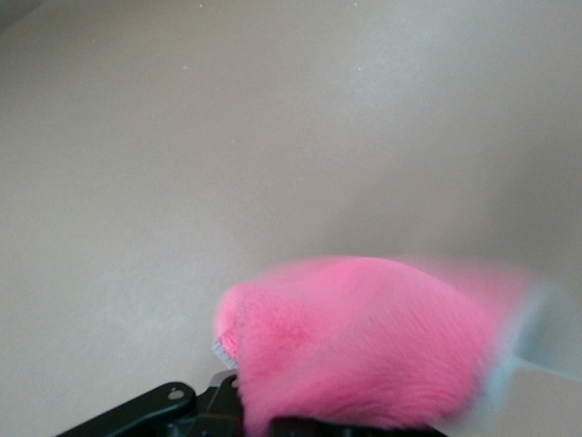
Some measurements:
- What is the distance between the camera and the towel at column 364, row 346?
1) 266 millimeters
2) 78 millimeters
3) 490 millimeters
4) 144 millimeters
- 4) 144 millimeters
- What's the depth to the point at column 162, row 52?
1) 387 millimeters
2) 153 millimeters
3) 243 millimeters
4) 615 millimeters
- 1) 387 millimeters
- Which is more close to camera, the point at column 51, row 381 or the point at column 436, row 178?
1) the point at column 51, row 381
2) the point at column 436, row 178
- 1) the point at column 51, row 381
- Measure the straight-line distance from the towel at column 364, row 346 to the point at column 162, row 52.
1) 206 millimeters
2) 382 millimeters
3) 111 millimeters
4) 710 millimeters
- 2) 382 millimeters
